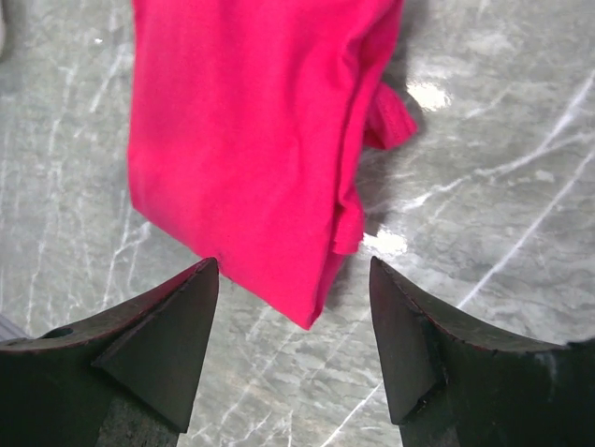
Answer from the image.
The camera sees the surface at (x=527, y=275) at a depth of 205 mm.
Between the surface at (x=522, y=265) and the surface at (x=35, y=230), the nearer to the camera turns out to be the surface at (x=522, y=265).
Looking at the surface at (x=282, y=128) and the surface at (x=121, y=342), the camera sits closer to the surface at (x=121, y=342).
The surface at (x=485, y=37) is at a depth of 190 mm.
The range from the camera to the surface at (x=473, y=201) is 211 mm.
